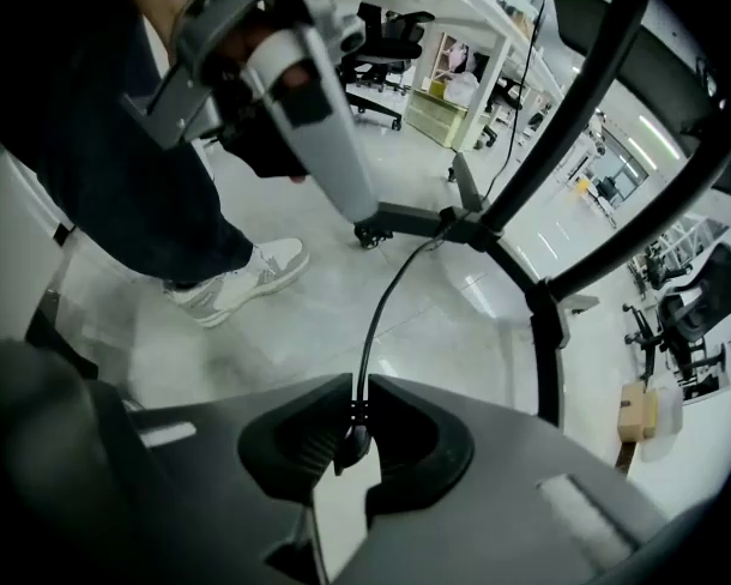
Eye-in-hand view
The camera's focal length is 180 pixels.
### Less than 160 millimeters from the camera: is that where the point at [322, 344] is?
Nope.

### Find a stand and give the pixel.
[497, 228]

